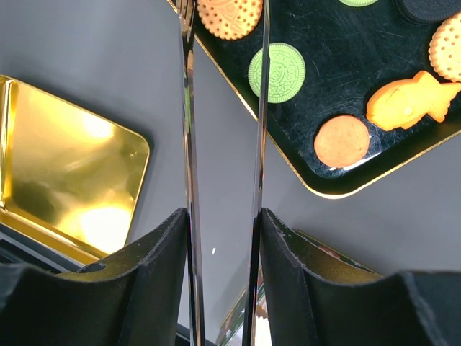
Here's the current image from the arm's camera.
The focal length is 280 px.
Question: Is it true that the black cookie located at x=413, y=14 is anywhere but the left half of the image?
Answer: yes

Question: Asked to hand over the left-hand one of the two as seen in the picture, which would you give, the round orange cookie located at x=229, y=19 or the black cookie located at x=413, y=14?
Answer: the round orange cookie

